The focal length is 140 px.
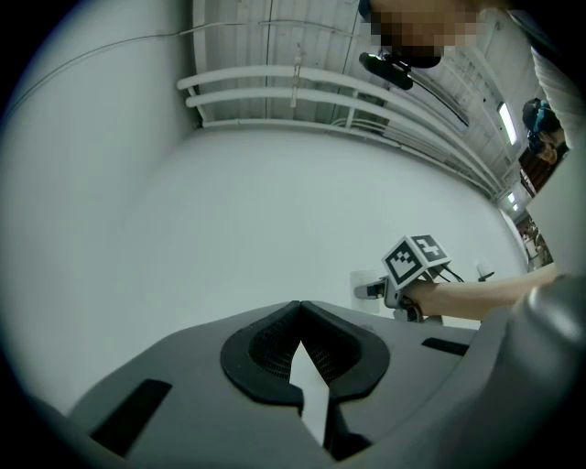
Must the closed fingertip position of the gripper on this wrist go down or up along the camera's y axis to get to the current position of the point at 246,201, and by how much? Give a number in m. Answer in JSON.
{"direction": "up", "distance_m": 0.217}

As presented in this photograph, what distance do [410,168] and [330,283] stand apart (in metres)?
1.553

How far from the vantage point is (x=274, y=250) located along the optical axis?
544mm

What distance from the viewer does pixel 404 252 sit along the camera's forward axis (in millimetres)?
190

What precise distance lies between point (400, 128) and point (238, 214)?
1.897 m

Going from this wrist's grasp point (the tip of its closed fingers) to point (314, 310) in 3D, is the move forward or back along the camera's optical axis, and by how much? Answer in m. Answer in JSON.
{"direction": "back", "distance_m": 0.019}

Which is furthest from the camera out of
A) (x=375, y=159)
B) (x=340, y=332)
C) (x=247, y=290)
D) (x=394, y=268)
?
(x=375, y=159)

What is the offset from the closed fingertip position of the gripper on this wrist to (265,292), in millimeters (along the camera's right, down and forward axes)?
(-109, 154, 346)

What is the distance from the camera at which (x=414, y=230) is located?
690mm

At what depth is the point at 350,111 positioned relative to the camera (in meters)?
0.959

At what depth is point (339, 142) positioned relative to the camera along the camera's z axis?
115.5 cm

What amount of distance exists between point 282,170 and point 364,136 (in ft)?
3.444

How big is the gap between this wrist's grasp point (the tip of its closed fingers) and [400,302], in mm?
204

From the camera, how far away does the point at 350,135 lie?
49.17 inches

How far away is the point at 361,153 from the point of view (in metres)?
1.090

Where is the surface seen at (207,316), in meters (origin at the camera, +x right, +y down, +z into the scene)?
(-0.298, 0.283, 0.383)

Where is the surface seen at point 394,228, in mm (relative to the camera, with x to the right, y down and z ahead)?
(555, -28, 678)

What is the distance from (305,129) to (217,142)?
0.860 m

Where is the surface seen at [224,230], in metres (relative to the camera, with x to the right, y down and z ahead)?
(-0.306, -0.014, 0.564)

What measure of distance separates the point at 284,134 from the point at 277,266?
1224mm

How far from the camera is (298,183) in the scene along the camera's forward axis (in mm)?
772

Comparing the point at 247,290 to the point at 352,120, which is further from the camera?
the point at 352,120

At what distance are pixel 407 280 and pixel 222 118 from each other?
201.0 centimetres

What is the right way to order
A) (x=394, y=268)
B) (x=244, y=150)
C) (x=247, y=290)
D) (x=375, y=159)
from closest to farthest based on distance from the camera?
(x=394, y=268), (x=247, y=290), (x=244, y=150), (x=375, y=159)

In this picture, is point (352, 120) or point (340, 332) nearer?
point (340, 332)

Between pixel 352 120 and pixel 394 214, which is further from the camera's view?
pixel 352 120

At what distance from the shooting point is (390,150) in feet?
4.166
